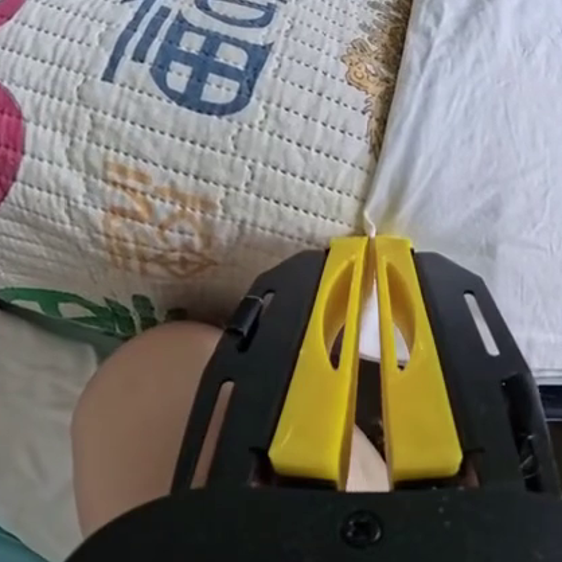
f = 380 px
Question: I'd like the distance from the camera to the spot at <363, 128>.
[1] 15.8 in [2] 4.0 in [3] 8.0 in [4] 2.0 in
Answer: 3

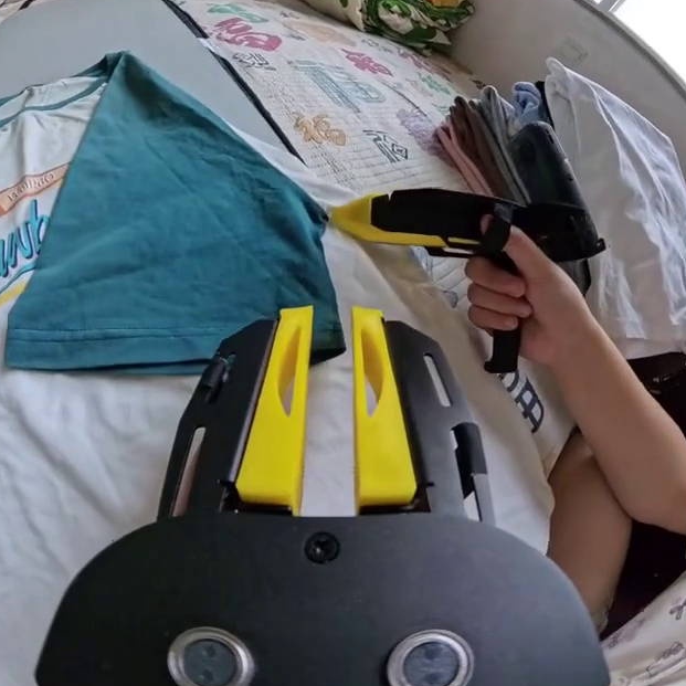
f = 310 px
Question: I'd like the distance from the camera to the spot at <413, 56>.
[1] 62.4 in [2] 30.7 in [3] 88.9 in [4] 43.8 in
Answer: 2

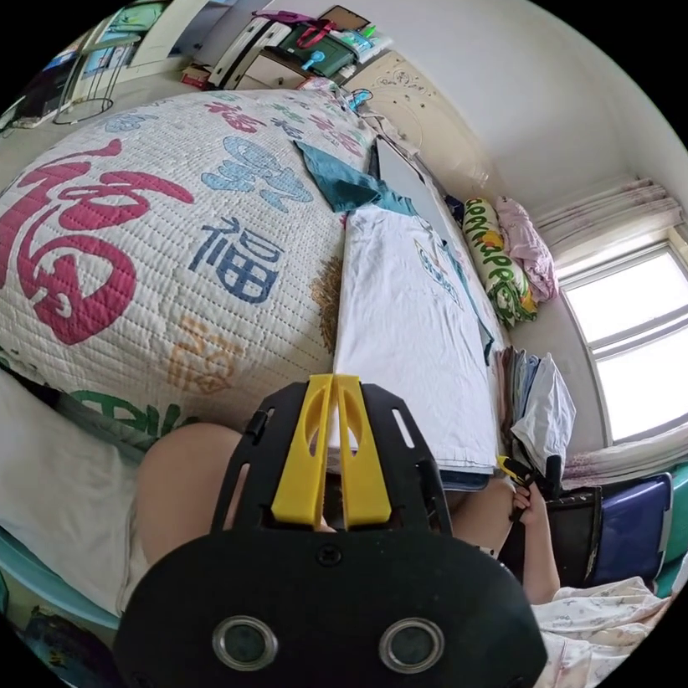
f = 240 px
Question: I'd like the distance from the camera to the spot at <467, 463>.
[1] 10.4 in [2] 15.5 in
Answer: 2

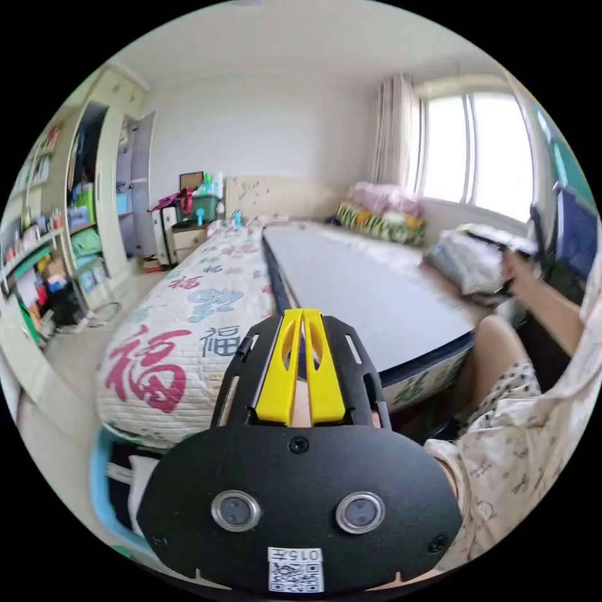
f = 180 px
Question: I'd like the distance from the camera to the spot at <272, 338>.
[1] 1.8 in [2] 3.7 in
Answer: 2

